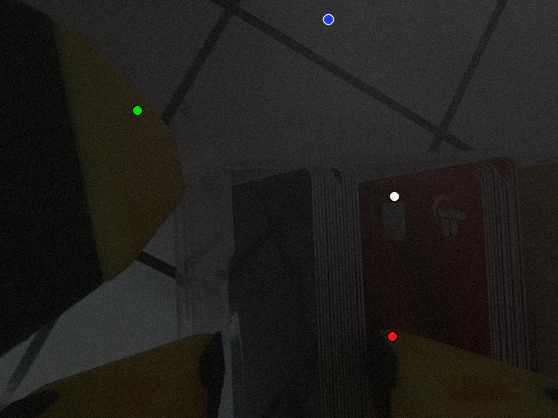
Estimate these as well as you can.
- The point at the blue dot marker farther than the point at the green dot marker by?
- 0.085m
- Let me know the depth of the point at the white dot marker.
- 0.101m
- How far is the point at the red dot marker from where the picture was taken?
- 0.083m
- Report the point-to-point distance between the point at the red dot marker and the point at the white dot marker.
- 0.037m
